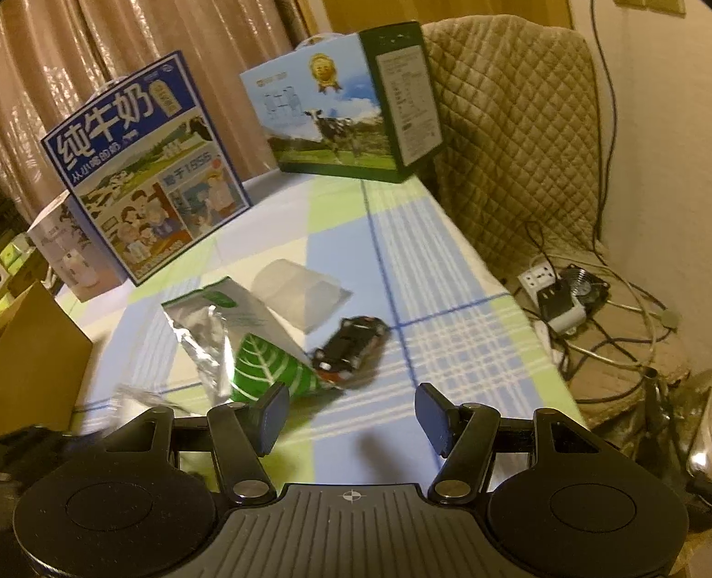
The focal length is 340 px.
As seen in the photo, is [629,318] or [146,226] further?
[629,318]

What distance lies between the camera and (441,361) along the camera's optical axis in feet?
0.745

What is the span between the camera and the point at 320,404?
229mm

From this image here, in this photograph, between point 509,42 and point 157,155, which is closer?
point 157,155

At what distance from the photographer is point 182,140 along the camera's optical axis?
15.91 inches

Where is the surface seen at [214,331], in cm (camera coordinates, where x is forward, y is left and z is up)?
(25.2, 11.0, -3.2)

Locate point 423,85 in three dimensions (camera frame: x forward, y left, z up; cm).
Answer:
(39.4, -8.9, 27.1)

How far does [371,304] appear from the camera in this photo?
0.942ft

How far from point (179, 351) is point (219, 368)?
10.7cm

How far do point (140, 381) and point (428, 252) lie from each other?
0.319 m

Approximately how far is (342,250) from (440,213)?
11.2cm

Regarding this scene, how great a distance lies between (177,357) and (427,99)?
43.7 centimetres

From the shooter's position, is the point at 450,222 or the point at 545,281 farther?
the point at 545,281

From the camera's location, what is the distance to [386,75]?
1.133 ft

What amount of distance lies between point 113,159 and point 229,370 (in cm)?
35.5

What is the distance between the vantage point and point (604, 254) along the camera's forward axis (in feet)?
2.124

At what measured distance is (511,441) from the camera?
0.080m

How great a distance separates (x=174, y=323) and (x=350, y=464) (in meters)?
0.206

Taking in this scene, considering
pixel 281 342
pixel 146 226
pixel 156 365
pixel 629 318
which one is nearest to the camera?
pixel 281 342

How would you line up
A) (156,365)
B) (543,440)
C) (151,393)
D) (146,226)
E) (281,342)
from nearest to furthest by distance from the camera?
(543,440) → (281,342) → (151,393) → (156,365) → (146,226)

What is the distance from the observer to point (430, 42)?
0.451 m

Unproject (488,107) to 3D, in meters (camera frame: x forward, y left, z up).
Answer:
(0.510, -0.231, 0.320)

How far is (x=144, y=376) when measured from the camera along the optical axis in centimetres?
30.4
